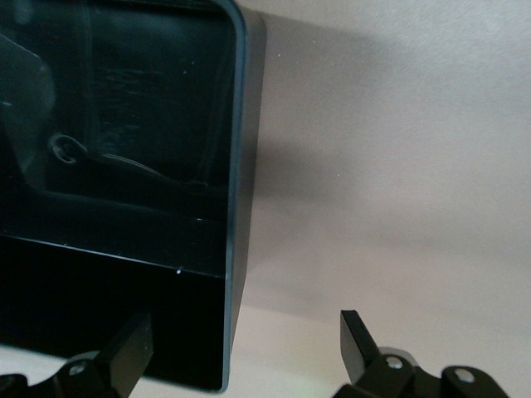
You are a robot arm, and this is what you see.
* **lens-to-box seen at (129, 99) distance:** 22 centimetres
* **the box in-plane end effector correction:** 8 centimetres left, 12 centimetres up
